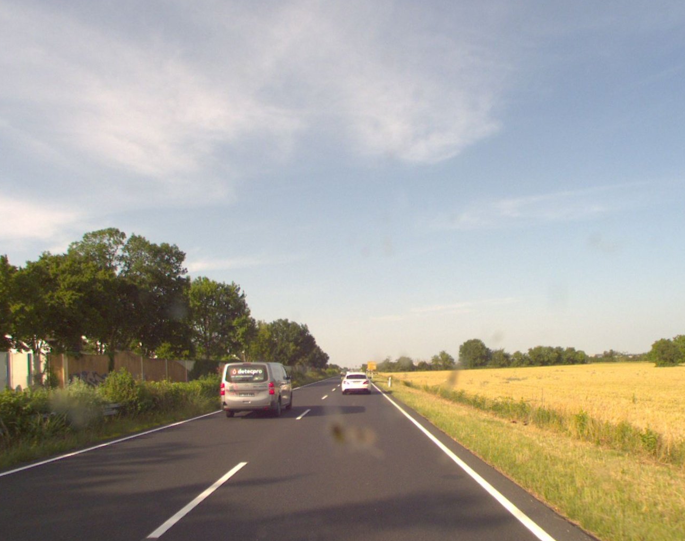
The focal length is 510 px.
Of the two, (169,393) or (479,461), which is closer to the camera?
(479,461)

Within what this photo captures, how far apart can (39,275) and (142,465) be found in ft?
126

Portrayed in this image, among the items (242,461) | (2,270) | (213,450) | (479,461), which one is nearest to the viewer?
(479,461)

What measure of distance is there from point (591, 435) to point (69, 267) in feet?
134

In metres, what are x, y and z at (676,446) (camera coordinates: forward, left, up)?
(11.12, -7.62, -3.95)

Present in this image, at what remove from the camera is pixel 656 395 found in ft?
84.8

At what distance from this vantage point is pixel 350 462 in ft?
27.0

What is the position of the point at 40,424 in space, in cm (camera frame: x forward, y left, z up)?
(1102, 666, -334)

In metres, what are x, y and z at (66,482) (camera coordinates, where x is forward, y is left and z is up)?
(7.08, 4.01, -3.02)

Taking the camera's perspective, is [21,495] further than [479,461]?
No

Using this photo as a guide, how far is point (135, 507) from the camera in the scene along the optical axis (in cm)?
557

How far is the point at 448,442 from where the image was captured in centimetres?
1033

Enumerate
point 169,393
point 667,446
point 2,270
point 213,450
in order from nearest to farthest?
point 213,450 → point 667,446 → point 169,393 → point 2,270

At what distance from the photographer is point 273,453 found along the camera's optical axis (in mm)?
9235

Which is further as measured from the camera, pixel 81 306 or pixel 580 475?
pixel 81 306

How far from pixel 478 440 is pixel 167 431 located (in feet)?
27.2

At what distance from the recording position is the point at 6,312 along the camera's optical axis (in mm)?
32546

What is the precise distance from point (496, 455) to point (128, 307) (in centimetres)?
4671

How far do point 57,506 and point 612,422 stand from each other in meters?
13.9

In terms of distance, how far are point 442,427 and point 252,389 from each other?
19.4 ft

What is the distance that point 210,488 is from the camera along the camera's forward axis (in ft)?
21.1

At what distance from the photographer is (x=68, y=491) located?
6487 millimetres

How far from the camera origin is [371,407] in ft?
68.3
